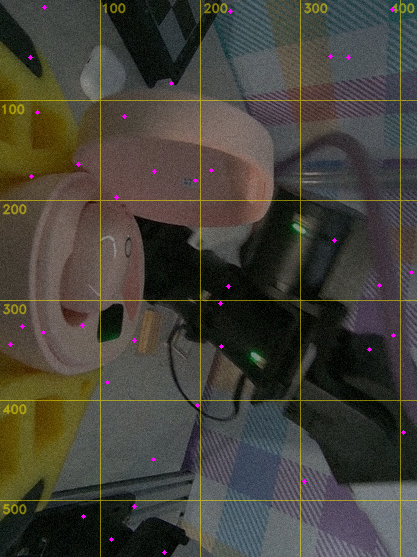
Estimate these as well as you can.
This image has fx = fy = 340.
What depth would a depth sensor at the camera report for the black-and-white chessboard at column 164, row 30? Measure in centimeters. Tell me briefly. 39.3 centimeters.
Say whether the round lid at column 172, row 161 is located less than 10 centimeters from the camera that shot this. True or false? true
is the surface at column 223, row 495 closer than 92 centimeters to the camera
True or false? true
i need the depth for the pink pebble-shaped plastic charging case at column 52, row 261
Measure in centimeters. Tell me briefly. Roughly 5.1 centimeters.
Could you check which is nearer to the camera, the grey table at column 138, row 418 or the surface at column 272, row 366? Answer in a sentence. That would be the surface at column 272, row 366.
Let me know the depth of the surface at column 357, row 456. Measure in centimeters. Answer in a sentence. I'd say 17.8 centimeters.
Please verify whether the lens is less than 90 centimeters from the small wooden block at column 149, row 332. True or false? true
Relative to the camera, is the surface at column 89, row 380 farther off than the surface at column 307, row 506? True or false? false
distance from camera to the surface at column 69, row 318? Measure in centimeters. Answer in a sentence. The camera is 6.2 centimeters from the surface at column 69, row 318.
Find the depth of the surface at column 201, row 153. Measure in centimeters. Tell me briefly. Estimated at 6.6 centimeters.
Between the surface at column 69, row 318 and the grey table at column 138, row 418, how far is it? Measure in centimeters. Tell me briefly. 50.2 centimeters
